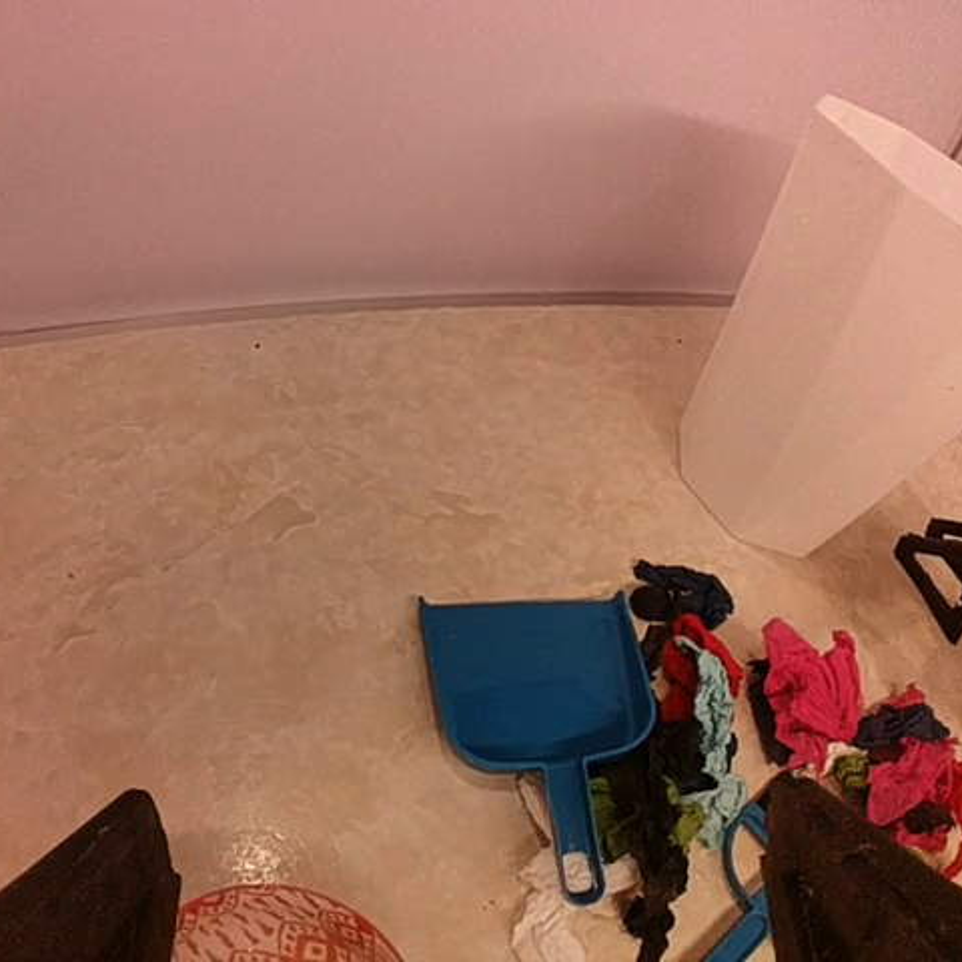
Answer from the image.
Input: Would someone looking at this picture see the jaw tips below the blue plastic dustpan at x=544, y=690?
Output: Yes.
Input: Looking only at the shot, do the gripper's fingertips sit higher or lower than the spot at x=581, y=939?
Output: Higher.
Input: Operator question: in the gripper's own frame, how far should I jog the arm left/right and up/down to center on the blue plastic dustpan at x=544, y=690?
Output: 1.9 in right / 7.4 in down.
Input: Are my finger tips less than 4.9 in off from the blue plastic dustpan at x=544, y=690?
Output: No.
